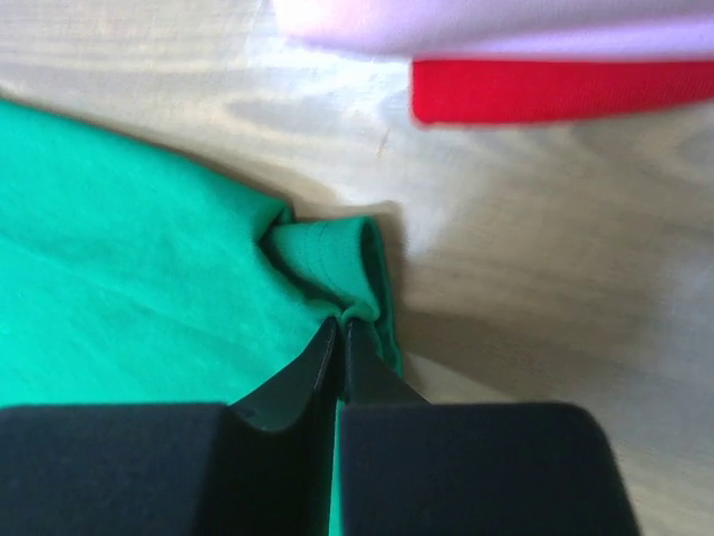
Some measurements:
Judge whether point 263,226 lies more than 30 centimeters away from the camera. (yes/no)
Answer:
no
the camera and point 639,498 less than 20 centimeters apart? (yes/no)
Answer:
yes
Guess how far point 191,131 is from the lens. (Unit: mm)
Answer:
160 millimeters
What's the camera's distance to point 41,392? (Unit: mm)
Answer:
304 millimeters
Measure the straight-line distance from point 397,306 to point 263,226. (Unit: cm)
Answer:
5.3 centimeters
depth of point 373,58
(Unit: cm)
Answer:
11.9 centimeters
